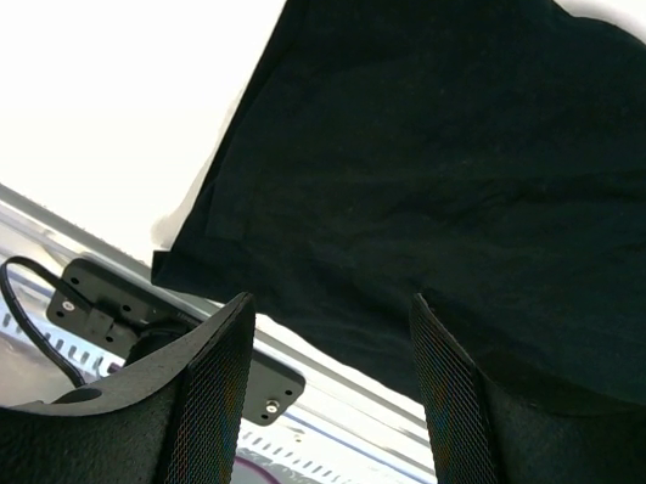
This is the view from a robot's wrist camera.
The range offset of the spot at (388, 450) beyond the spot at (494, 52) is 7.5 inches.
The depth at the spot at (544, 476) is 2.3 inches.
Measured from the camera, the spot at (610, 10) is 8.6 inches away.
The spot at (521, 4) has a depth from the camera of 8.5 inches.
